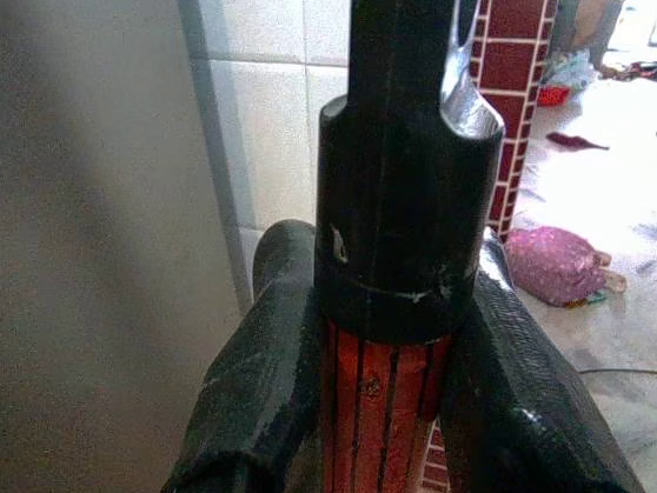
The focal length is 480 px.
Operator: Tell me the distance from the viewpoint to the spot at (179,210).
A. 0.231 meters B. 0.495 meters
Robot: B.
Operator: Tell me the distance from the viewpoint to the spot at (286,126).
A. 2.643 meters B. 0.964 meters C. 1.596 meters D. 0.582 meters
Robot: D.
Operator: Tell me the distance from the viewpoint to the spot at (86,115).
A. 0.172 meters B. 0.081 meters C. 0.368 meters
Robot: C.
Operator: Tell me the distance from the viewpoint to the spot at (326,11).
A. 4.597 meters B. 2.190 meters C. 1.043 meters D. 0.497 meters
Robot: D.
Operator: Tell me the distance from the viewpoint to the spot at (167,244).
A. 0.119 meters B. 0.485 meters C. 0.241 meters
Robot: B.
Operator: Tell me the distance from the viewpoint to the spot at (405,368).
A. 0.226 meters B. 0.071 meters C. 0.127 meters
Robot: B.
